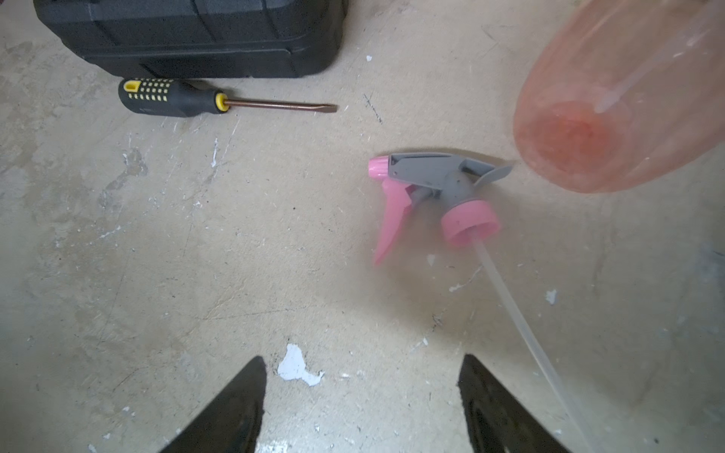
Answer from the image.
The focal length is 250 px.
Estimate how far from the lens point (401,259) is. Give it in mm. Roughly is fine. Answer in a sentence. The distance between the lens and point (401,259) is 172 millimeters.
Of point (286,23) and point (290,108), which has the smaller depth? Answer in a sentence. Between point (290,108) and point (286,23), the nearer to the camera turns out to be point (286,23).
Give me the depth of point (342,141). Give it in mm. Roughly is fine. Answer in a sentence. The depth at point (342,141) is 201 millimeters.
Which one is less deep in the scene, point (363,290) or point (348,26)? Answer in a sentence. Of point (363,290) and point (348,26), the camera is closer to point (363,290).
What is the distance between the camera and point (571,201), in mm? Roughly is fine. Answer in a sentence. The depth at point (571,201) is 163 millimeters.
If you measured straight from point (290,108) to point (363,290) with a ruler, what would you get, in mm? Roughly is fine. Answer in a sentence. Between point (290,108) and point (363,290), the distance is 150 millimeters.
